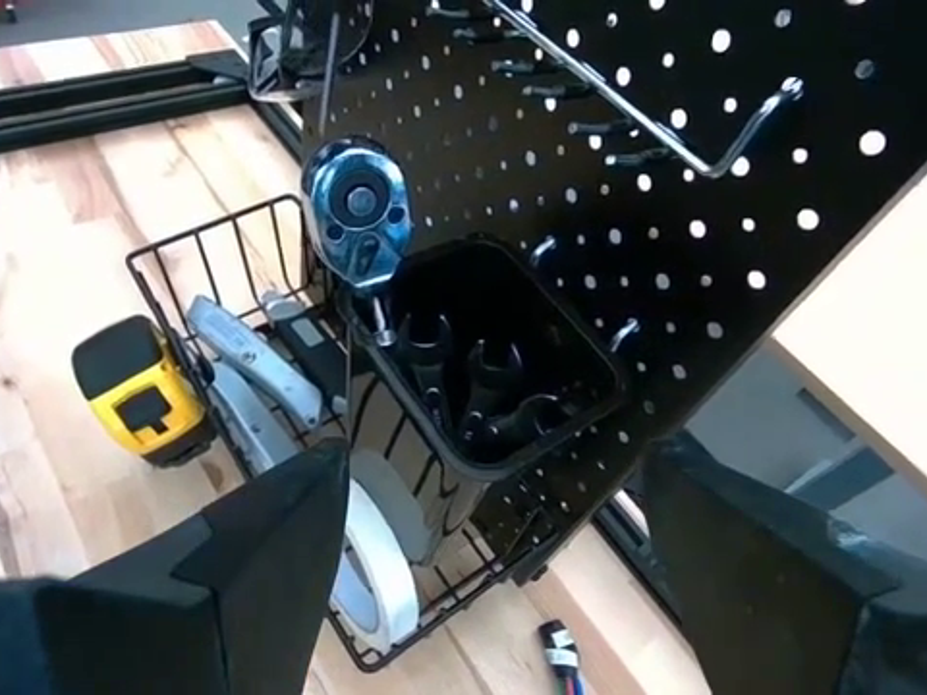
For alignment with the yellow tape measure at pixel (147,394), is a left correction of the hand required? yes
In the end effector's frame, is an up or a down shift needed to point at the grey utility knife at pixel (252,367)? down
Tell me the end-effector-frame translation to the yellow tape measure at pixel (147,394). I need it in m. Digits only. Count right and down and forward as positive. (-0.170, 0.087, 0.215)
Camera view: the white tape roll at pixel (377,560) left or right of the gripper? left
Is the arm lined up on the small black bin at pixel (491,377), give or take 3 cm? no
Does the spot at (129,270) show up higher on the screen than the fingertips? yes
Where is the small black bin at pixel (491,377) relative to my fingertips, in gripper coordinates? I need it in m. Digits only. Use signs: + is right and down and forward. (0.011, 0.046, 0.143)
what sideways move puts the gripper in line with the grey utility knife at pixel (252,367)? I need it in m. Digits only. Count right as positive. -0.143
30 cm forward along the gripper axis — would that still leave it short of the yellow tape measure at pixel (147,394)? no
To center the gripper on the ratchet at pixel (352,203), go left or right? left
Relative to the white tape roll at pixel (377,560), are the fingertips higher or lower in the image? higher
